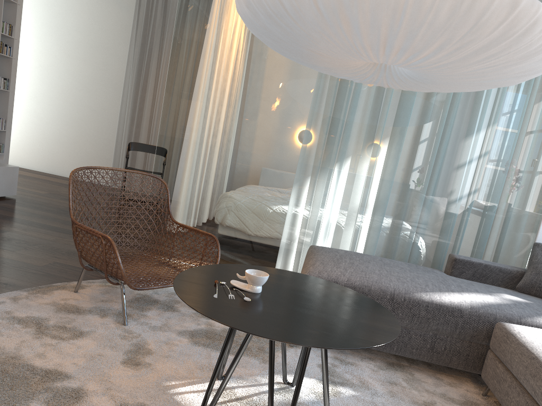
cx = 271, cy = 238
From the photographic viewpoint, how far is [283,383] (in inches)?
81.8

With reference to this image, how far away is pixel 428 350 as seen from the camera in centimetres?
239

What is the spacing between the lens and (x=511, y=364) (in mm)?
2037

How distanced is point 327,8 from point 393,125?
181 centimetres

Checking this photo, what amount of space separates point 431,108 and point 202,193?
178cm

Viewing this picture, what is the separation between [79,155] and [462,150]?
5.77m

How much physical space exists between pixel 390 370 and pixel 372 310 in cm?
77

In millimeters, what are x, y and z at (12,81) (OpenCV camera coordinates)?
(-2793, -1702, 5067)

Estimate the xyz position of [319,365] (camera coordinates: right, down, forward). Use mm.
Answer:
(240, 632, 2318)

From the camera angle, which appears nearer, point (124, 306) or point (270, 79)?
point (124, 306)

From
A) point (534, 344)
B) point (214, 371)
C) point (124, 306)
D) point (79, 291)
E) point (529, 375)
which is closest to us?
point (214, 371)

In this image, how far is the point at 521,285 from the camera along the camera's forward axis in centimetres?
291

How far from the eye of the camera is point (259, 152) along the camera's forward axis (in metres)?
3.50

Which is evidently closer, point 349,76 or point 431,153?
point 349,76

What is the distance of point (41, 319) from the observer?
2235 mm

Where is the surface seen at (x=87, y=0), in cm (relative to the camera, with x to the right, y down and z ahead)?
(-265, -343, 675)

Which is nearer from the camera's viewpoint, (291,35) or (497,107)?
(291,35)

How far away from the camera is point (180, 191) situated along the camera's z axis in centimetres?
362

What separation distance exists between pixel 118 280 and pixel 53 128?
5.68 m

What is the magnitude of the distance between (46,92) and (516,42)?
7031 millimetres

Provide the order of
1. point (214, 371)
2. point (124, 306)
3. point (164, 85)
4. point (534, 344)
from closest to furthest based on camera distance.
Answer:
1. point (214, 371)
2. point (534, 344)
3. point (124, 306)
4. point (164, 85)

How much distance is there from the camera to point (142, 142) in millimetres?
6619

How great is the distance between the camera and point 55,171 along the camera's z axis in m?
7.23
